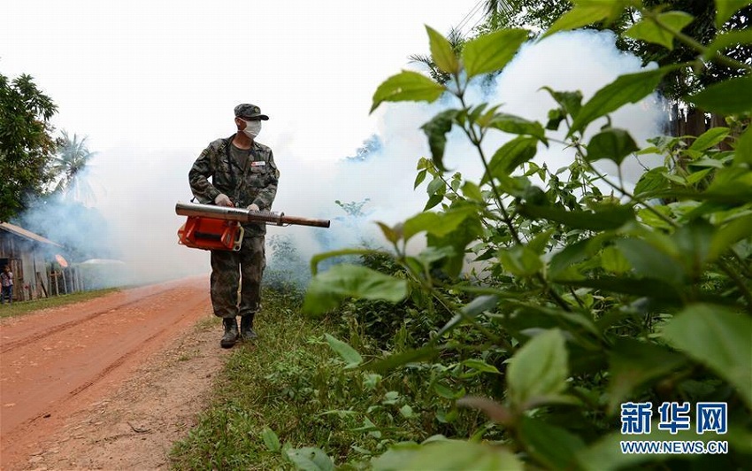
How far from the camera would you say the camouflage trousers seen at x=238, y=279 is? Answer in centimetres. 479.1 cm.
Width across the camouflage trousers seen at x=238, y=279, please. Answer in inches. 14.4 in.
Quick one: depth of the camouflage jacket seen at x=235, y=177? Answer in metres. 4.857 m.
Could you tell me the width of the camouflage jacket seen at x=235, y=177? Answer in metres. 0.629 m.
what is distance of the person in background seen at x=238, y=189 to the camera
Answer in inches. 192.0 in.
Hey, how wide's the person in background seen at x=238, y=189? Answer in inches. 21.7 in.
